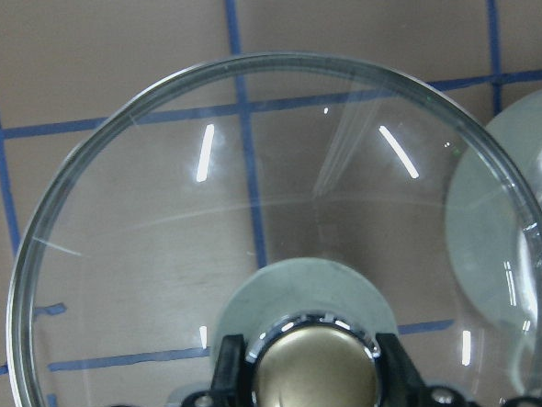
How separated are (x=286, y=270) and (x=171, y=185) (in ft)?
0.856

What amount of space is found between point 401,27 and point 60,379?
482mm

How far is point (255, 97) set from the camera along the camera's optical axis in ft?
1.273

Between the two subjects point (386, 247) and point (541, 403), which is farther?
point (386, 247)

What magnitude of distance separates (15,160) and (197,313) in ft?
0.748

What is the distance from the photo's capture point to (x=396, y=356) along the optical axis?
0.137 metres

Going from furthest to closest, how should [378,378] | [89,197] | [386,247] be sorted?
[386,247] → [89,197] → [378,378]

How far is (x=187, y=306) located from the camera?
424mm

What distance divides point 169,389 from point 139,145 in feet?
0.808

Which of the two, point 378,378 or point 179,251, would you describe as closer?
point 378,378

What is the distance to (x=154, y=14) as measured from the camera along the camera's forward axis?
1.294ft

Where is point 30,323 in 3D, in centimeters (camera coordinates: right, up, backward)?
(-11.3, -5.6, -20.0)

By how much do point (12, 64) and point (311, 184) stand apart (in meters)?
0.302

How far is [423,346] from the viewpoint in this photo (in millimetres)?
427

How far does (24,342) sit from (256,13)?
326 mm

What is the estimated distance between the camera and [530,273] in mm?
210

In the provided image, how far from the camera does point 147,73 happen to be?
1.310ft

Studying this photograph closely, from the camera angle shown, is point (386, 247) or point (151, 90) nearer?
point (151, 90)

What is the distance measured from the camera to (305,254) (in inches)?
16.41

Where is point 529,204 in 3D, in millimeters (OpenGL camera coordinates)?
(124, 0, -202)

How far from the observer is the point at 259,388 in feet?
0.442

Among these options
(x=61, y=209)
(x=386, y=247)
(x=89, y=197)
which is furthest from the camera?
(x=386, y=247)

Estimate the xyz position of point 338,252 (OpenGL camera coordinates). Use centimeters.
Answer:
(6.6, -4.8, -41.7)
